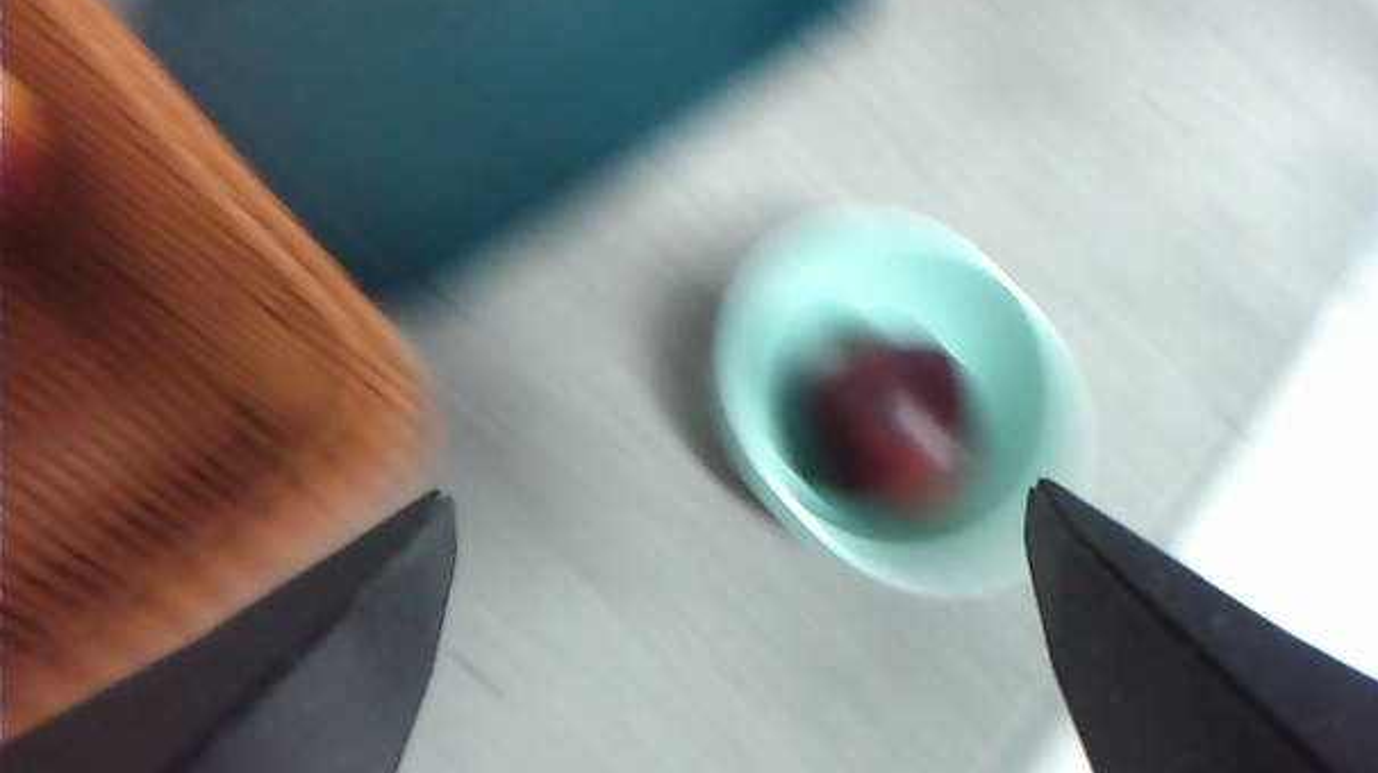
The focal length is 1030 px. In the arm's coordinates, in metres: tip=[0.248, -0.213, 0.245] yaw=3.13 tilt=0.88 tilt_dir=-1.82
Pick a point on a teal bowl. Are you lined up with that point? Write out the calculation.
Teal bowl: pixel (851, 267)
Spot straight below the gripper: (547, 702)
Error right in the picture: about 0.105 m
Error up in the picture: about 0.161 m
Picture right, in the arm's axes = (cos(yaw), sin(yaw)) = (cos(3.13), sin(3.13)) = (-1.000, 0.012)
Picture up, in the arm's axes = (-sin(yaw), cos(yaw)) = (-0.012, -1.000)
Move = error right * picture right + error up * picture up = 0.105 * (-1.000, 0.012) + 0.161 * (-0.012, -1.000) = (-0.107, -0.160) m
New position = tip + move = (0.248, -0.213) + (-0.107, -0.160) = (0.141, -0.373) m
Length of the move = sqrt((-0.107)^2 + (-0.160)^2) = 0.192 m
Lined up (within 0.02 m)? 0.192 >= 0.02, so no
